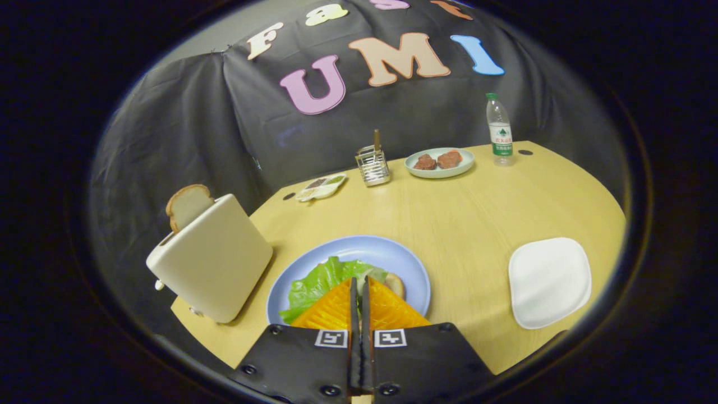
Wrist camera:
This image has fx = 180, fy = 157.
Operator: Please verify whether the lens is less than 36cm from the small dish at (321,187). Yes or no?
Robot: No
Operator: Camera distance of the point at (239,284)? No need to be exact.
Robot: Approximately 23cm
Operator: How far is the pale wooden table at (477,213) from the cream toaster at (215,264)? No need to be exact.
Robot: Approximately 46cm
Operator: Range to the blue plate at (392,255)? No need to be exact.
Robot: Approximately 25cm
